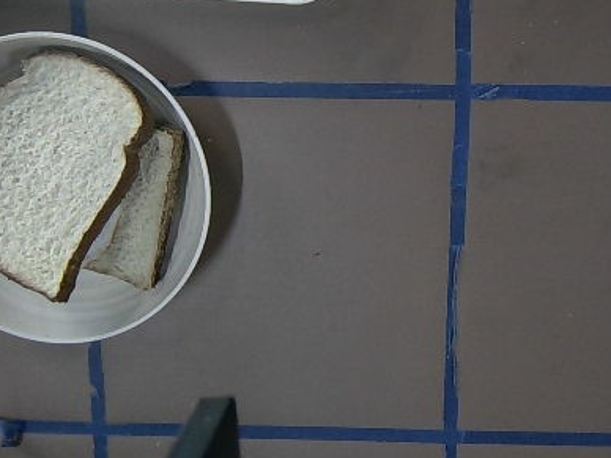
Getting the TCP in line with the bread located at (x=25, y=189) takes 0.240 meters left and 0.006 meters up.
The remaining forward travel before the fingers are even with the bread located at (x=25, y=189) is 0.282 meters.
